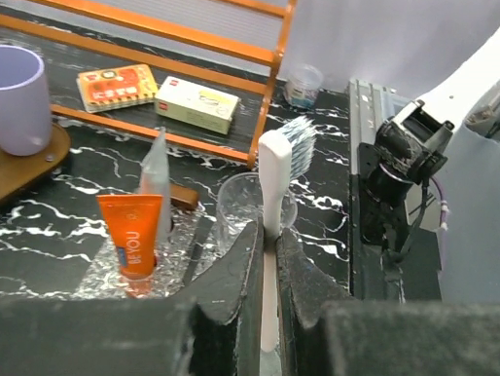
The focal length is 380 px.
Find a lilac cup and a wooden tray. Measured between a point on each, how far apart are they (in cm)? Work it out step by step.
Lilac cup: pixel (4, 76), depth ≈ 41.5 cm
Wooden tray: pixel (11, 173), depth ≈ 42.6 cm
Difference across the image ≈ 10.7 cm
Depth difference = 42.6 - 41.5 = 1.1 cm
Distance = √(difference across the image² + depth difference²) = √(10.7² + 1.1²) = 10.8 cm
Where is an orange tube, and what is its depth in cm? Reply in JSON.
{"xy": [129, 214], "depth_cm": 29.4}
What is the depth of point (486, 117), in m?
0.746
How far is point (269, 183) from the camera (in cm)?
11.7
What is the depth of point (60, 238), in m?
0.419
